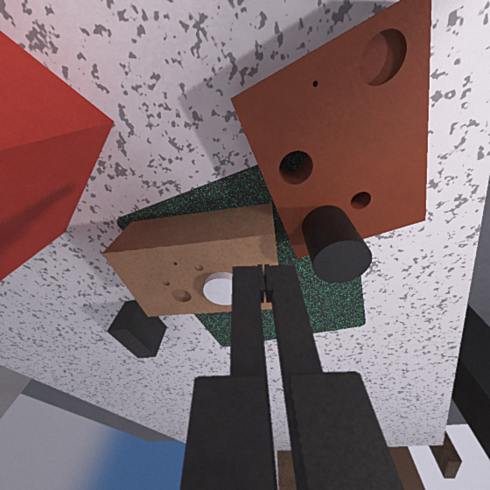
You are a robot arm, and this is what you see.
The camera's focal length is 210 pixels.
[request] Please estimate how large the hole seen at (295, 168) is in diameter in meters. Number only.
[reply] 0.032
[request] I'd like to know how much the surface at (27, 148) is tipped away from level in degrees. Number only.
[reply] 90
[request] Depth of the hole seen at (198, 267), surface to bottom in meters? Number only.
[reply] 0.004
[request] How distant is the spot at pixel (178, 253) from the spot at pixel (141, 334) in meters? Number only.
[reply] 0.238
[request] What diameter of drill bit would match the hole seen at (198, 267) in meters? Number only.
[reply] 0.010
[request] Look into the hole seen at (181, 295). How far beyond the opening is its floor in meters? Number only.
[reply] 0.007
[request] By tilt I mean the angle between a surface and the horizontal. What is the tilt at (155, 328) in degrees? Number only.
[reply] 90
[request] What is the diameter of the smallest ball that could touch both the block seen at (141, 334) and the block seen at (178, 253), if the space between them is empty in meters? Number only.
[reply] 0.073
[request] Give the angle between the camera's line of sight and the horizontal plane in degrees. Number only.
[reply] 53
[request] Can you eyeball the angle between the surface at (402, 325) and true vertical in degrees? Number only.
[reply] 90
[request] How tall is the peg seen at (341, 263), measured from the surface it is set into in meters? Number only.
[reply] 0.064
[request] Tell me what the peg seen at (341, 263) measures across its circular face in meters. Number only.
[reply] 0.050
